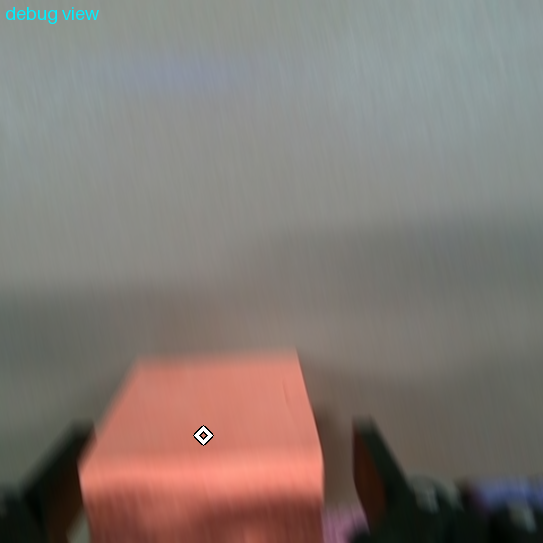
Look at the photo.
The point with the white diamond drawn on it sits 11.8cm from the camera.
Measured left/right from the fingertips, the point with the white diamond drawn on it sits 0.4cm to the left.
